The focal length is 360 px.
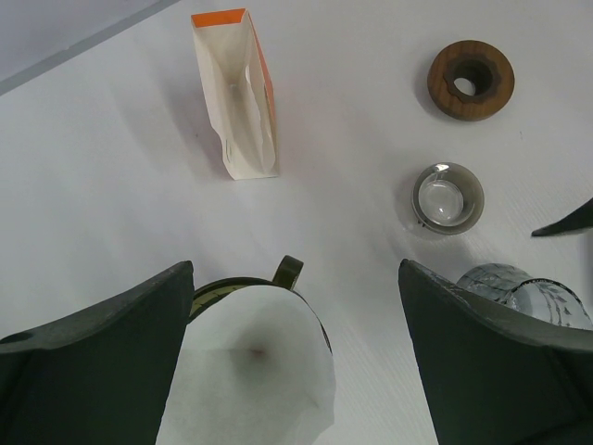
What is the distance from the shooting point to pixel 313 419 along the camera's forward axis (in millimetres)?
192

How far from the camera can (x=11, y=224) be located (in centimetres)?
43.4

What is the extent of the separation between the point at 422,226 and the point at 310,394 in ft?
0.916

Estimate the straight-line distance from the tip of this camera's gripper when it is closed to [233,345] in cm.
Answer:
10.2

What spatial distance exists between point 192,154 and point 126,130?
0.091 meters

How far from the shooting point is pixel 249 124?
0.439 metres

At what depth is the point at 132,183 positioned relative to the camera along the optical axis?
1.442 ft

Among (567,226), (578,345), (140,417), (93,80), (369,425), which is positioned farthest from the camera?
(93,80)

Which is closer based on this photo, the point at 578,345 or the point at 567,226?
the point at 578,345

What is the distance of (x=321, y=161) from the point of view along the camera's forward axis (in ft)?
1.438

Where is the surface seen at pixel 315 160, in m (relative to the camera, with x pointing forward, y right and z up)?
(0.439, 0.019, 0.078)

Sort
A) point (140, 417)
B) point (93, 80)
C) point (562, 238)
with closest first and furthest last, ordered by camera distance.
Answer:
point (140, 417), point (562, 238), point (93, 80)

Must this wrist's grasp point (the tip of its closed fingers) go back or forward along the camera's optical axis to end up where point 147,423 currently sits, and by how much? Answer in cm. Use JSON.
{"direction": "back", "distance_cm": 4.5}

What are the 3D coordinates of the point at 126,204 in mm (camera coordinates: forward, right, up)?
(435, -209, 25)

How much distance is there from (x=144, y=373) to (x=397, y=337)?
34.9 cm

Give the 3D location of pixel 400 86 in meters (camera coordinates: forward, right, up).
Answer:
(0.451, 0.126, 0.174)

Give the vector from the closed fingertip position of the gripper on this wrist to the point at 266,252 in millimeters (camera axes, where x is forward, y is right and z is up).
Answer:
(273, -37, -14)

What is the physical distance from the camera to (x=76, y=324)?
84 millimetres

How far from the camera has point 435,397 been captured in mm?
110

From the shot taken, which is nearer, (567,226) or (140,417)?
(140,417)

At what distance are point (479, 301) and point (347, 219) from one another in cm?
33.0

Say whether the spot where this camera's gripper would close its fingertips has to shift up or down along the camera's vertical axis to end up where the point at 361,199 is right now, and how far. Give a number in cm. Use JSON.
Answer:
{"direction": "up", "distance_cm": 4.8}

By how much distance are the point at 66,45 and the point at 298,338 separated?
50.3cm

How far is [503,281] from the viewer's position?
35.3 cm

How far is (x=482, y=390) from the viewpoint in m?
0.083

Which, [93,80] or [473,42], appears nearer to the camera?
[473,42]

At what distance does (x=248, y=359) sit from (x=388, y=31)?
43.5 cm
